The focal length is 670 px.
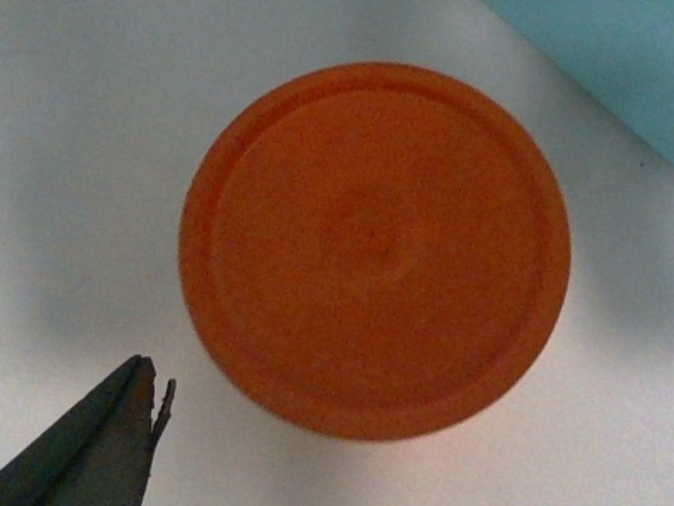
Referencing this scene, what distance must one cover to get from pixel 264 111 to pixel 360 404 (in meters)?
0.039

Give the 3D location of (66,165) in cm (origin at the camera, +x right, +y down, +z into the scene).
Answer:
(-6.6, -2.2, 16.4)

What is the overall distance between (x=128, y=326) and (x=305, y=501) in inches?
2.22

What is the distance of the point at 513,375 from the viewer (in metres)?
0.076

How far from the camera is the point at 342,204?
8.4 cm

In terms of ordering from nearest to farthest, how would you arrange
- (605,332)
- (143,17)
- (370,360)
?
1. (370,360)
2. (605,332)
3. (143,17)

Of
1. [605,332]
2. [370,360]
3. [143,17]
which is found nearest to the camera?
[370,360]

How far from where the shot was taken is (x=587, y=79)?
0.495 ft

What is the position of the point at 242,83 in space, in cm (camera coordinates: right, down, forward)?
(-2.4, -4.4, 17.0)

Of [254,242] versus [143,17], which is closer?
[254,242]

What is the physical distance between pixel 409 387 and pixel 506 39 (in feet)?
0.396

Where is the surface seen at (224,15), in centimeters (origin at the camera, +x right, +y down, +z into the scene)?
(-3.0, -6.4, 17.6)

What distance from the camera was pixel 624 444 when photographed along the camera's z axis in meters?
0.148

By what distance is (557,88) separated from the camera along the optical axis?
0.545ft

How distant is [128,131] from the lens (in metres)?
0.167

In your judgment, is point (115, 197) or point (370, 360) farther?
point (115, 197)

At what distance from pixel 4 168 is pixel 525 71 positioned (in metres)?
0.132

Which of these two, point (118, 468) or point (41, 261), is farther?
point (41, 261)

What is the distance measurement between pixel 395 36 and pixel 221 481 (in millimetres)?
117

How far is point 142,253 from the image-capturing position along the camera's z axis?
6.36 inches

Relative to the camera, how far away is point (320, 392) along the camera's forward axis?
7.9 cm

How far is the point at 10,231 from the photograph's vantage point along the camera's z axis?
0.519ft
